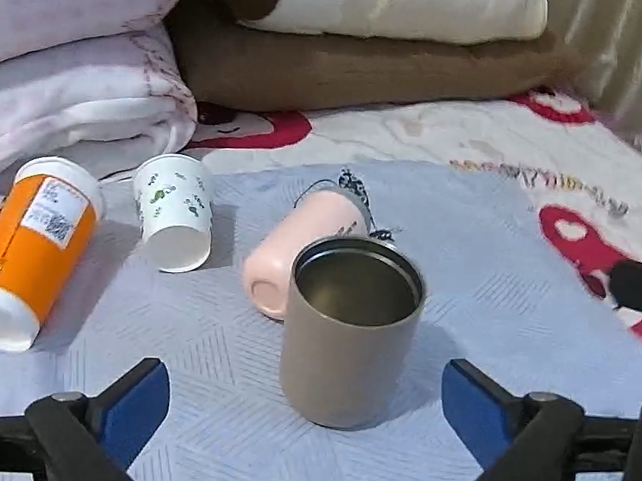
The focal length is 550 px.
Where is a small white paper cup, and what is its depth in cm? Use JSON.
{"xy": [174, 222], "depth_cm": 41.4}
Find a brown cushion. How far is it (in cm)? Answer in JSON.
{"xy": [367, 71], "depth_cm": 71.4}
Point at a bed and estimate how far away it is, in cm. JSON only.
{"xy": [515, 167], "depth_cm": 69.0}
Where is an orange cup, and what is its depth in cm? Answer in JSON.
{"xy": [31, 252], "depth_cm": 35.5}
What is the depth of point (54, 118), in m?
0.480
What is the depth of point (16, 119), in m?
0.464
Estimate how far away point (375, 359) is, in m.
0.303
